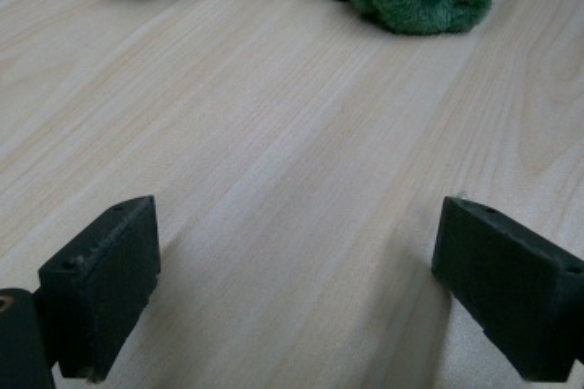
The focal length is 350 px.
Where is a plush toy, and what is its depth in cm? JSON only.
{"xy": [406, 20], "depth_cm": 14.6}
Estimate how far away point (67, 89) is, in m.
0.136
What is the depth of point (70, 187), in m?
0.116
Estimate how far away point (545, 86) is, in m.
0.138
